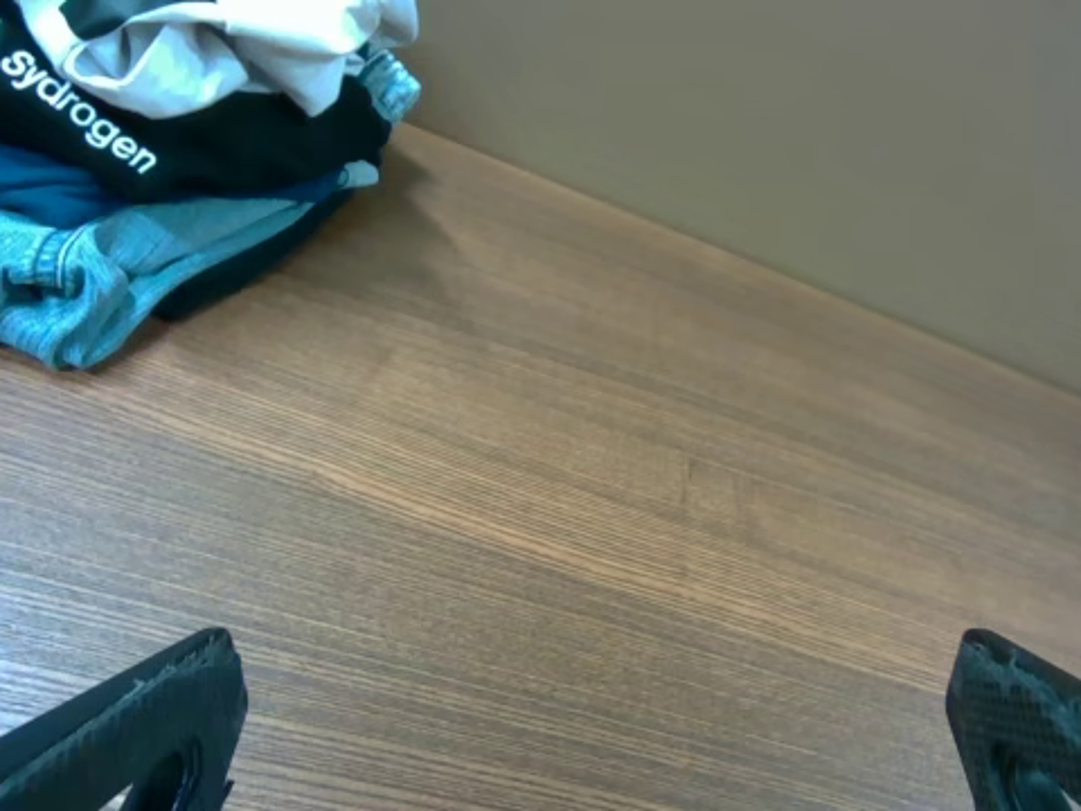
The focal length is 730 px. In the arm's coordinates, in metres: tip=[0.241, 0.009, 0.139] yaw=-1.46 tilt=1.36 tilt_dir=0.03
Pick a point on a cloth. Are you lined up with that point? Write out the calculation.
Cloth: at (43, 289)
Where the gripper would land if it went straight down: below the picture
Offset right in the picture ~ -0.182 m
Offset up in the picture ~ 0.191 m
Picture right, in the arm's axes = (cos(yaw), sin(yaw)) = (cos(-1.46), sin(-1.46)) = (0.111, -0.994)
Picture up, in the arm's axes = (-sin(yaw), cos(yaw)) = (0.994, 0.111)
Move = offset right * picture right + offset up * picture up = -0.182 * (0.111, -0.994) + 0.191 * (0.994, 0.111) = (0.170, 0.202) m
New position = tip + move = (0.241, 0.009) + (0.170, 0.202) = (0.411, 0.211) m
Length of the move = sqrt(0.170**2 + 0.202**2) = 0.264 m
Lined up (within 0.02 m)? 0.264 >= 0.02, so no
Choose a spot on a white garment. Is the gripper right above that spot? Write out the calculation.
White garment: at (192, 52)
Where the gripper would land if it went straight down: below the picture
Offset right in the picture ~ -0.157 m
Offset up in the picture ~ 0.256 m
Picture right, in the arm's axes = (cos(yaw), sin(yaw)) = (cos(-1.46), sin(-1.46)) = (0.111, -0.994)
Picture up, in the arm's axes = (-sin(yaw), cos(yaw)) = (0.994, 0.111)
Move = offset right * picture right + offset up * picture up = -0.157 * (0.111, -0.994) + 0.256 * (0.994, 0.111) = (0.237, 0.184) m
New position = tip + move = (0.241, 0.009) + (0.237, 0.184) = (0.478, 0.193) m
Length of the move = sqrt(0.237**2 + 0.184**2) = 0.300 m
Lined up (within 0.02 m)? 0.300 >= 0.02, so no
